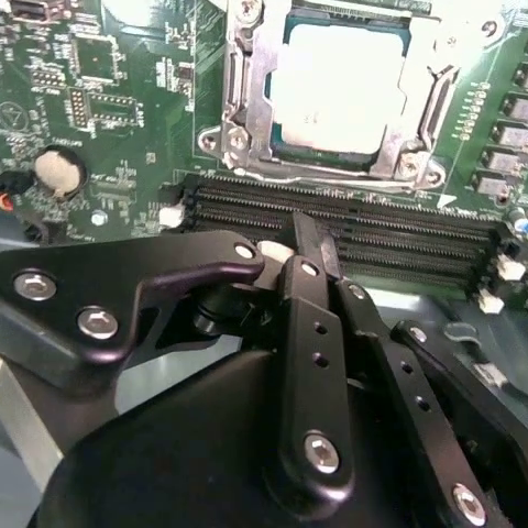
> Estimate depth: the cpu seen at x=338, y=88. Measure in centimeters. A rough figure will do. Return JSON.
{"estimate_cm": 16}
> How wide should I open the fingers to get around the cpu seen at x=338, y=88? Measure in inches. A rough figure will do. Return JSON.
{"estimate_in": 2}
